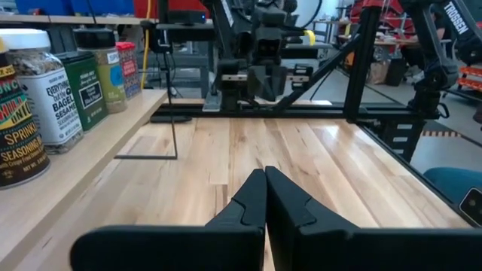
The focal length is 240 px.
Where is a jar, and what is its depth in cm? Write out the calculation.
Pixel: (39, 67)
Edges: (22, 28), (71, 148)
Apparent span = √((71 - 22)² + (148 - 28)²) = 130 px
Real span ≈ 11.0 cm
Distance = focal length × real span / apparent span = 240 × 11.0 / 130 = 20.3 cm
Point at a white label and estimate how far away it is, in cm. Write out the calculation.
Pixel: (46, 87)
Edges: (41, 74), (63, 142)
Apparent span = √((63 - 41)² + (142 - 74)²) = 71 px
Real span ≈ 6.4 cm
Distance = focal length × real span / apparent span = 240 × 6.4 / 71 = 21.6 cm
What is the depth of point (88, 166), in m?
0.220
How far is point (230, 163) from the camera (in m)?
0.508
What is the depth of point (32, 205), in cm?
17.4
